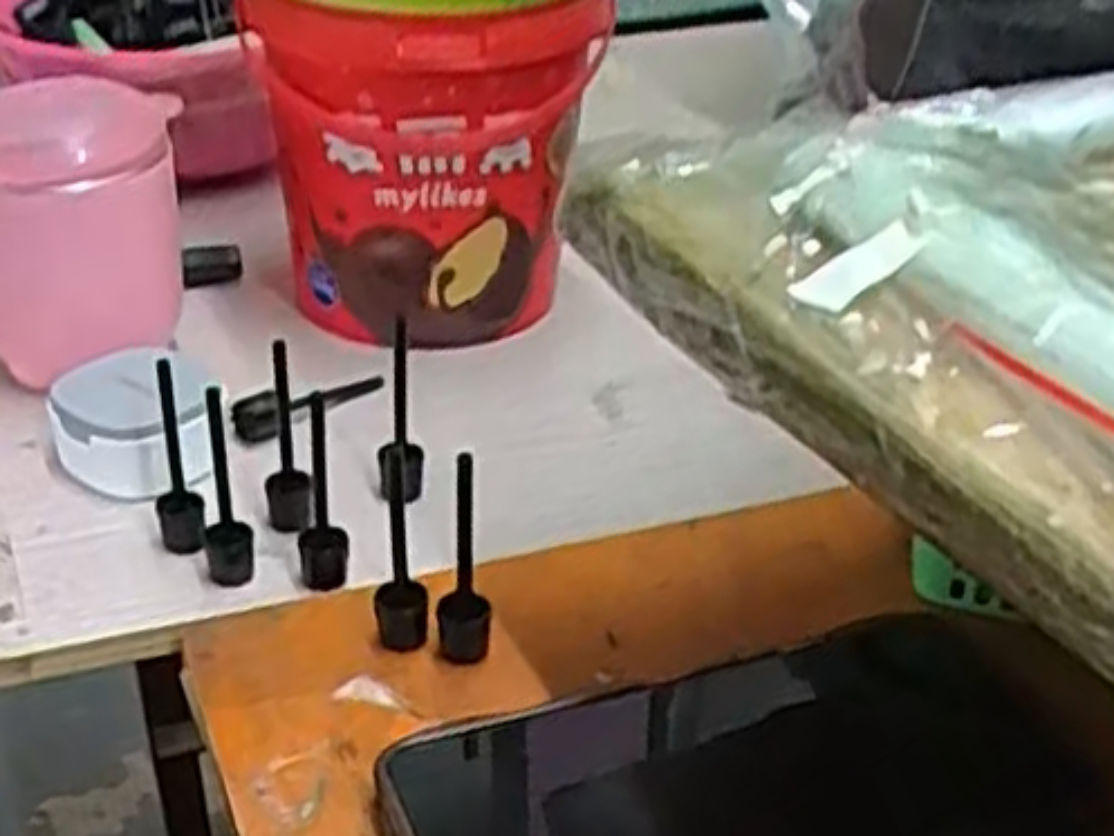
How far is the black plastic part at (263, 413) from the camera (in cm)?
51.7
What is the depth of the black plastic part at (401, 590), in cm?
39.2
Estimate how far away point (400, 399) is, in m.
0.46
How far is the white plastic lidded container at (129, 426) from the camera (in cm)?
48.9
